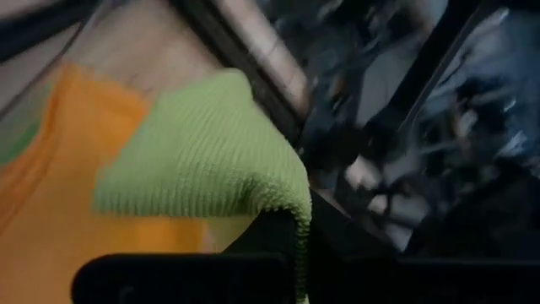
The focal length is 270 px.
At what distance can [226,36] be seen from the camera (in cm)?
40.4

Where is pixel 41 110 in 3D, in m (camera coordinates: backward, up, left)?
(-0.210, 0.035, 0.179)

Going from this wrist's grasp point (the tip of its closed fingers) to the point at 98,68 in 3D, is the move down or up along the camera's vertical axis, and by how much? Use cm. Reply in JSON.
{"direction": "up", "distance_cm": 9.9}

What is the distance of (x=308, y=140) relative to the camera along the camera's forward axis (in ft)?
1.59

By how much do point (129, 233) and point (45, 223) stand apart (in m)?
0.06

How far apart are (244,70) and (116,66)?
0.637 ft

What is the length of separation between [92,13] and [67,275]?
0.767 ft

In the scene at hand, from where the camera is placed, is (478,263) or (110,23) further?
(110,23)

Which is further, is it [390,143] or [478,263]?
[390,143]

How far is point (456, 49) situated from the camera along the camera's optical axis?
1.265 feet

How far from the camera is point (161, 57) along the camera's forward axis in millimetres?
311

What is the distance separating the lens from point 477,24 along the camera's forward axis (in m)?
0.38

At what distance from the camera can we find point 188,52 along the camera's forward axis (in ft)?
1.13

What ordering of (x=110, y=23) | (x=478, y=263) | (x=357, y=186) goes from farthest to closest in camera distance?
1. (x=357, y=186)
2. (x=110, y=23)
3. (x=478, y=263)

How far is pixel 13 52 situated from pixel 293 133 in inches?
14.45

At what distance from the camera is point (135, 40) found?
0.954ft

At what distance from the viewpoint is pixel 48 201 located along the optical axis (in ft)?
0.65

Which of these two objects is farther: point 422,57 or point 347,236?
point 422,57

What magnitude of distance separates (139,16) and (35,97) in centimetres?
14.8

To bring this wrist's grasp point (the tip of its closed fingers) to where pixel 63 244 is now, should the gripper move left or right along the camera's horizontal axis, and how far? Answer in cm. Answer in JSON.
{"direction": "left", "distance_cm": 16.5}

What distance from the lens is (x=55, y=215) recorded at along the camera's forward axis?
7.89 inches

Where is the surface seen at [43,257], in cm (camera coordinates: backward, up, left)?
(-19.1, -7.2, 16.1)

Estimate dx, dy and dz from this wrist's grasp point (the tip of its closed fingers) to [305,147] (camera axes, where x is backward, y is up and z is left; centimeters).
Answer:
(-37.3, 3.2, -4.8)

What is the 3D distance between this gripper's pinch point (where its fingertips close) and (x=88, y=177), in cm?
19.5

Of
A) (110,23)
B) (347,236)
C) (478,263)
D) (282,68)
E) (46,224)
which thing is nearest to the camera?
(478,263)

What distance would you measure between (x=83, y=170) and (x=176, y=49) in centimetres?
18.4

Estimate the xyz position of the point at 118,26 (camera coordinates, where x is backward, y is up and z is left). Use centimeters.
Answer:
(-27.9, 13.2, 15.8)
